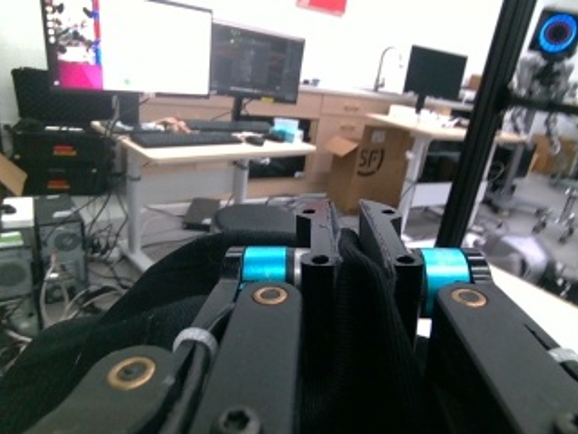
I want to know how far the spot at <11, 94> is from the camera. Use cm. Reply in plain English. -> The camera is separated from the spot at <11, 94> by 253.9 cm.
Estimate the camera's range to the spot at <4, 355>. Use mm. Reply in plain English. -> The distance between the lens and the spot at <4, 355> is 1218 mm.
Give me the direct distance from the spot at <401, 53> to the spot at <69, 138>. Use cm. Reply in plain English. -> Taking depth into account, the spot at <401, 53> and the spot at <69, 138> are 288.6 cm apart.
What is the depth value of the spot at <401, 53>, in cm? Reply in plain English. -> The spot at <401, 53> appears at a camera distance of 363.6 cm.
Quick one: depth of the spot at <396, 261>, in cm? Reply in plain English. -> Relative to the camera, the spot at <396, 261> sits at a depth of 8.7 cm.
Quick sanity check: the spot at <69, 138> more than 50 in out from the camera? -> Yes
